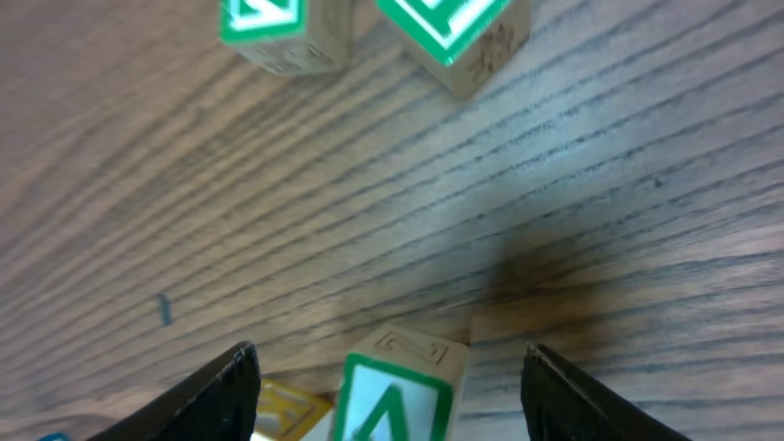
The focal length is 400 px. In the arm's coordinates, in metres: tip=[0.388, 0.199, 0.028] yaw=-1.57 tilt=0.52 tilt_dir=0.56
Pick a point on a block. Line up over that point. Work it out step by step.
Block: pixel (404, 371)
Where the gripper would land: (400, 350)
Error right in the picture ≈ 0.002 m
Error up in the picture ≈ -0.003 m
Picture right, in the arm's axes = (cos(yaw), sin(yaw)) = (cos(-1.57), sin(-1.57)) = (0.001, -1.000)
Picture up, in the arm's axes = (-sin(yaw), cos(yaw)) = (1.000, 0.001)
Move = error right × picture right + error up × picture up = 0.002 × (0.001, -1.000) + (-0.003) × (1.000, 0.001) = (-0.003, -0.002) m
Goal = tip + move = (0.388, 0.199) + (-0.003, -0.002) = (0.385, 0.197) m
Distance to move = √((-0.003)² + (-0.002)²) = 0.004 m
Lined up to begin with (within 0.02 m)? 0.004 < 0.02, so yes
